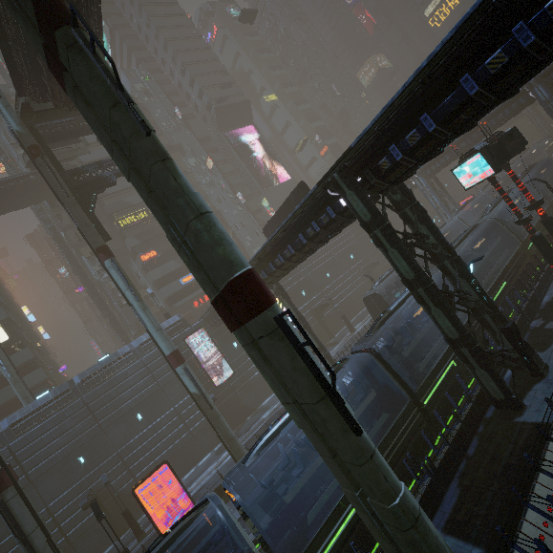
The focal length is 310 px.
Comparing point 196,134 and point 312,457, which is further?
point 196,134

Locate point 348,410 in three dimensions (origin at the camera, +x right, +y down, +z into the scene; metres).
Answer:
(1.67, 3.14, 7.17)

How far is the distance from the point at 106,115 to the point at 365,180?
9.04m

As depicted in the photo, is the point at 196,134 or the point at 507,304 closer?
the point at 507,304

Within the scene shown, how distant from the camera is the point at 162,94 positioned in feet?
206

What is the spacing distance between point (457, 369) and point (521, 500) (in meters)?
7.81

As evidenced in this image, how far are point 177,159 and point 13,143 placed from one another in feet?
79.4

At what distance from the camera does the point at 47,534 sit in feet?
52.0

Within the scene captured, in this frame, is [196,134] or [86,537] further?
[196,134]

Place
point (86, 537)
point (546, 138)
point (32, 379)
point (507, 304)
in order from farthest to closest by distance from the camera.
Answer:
point (546, 138), point (32, 379), point (86, 537), point (507, 304)

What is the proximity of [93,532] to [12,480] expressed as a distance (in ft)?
46.5

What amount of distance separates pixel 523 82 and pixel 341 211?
7.06 m

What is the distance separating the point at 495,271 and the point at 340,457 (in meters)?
19.3

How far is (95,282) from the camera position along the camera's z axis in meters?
45.1

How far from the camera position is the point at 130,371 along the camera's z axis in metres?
30.4

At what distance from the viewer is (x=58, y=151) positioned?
109 ft

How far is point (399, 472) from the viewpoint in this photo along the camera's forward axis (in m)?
12.2

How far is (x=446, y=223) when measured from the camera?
113ft

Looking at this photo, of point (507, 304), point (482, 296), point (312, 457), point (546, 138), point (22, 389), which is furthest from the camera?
point (546, 138)

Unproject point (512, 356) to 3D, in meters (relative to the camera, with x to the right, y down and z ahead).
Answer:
(10.67, 3.64, 14.07)

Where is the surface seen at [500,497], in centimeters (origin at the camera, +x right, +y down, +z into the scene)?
(706, 696, 971)

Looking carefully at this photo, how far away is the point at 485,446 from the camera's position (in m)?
11.7

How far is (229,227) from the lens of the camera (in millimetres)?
57278
